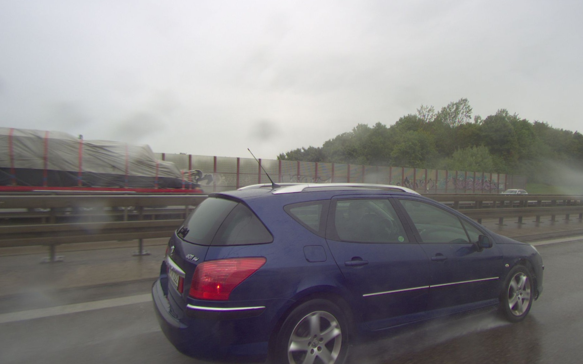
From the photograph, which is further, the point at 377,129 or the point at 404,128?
the point at 404,128

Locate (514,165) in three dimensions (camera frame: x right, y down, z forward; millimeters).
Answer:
(44592, -3208, 64981)

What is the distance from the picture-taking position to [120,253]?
44.6 feet

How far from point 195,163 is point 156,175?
173 cm

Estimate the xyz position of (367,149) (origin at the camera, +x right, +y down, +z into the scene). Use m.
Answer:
(14.67, -5.92, 63.76)

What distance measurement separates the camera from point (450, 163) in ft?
193

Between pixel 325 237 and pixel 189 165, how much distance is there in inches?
523

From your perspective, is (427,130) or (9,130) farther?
(427,130)

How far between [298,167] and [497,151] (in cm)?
5394

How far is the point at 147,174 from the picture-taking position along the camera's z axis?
14.3 m

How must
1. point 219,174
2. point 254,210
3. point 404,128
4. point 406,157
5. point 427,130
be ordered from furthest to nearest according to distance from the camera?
point 404,128 → point 427,130 → point 406,157 → point 219,174 → point 254,210

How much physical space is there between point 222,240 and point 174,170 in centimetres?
1358

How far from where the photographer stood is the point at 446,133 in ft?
227

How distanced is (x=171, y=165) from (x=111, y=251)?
4001 mm

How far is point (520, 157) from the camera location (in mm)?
66941

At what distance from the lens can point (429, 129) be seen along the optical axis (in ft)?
226

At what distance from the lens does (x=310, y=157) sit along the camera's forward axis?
213 feet

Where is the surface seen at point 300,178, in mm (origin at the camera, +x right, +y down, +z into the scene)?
(868, -287, 32275)

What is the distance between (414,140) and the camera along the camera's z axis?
52.7 m

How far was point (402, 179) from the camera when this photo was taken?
38.6m

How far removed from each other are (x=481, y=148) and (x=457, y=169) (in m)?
10.9

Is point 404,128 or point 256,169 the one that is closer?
point 256,169

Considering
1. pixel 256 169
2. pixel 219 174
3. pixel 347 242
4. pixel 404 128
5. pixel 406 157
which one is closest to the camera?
pixel 347 242
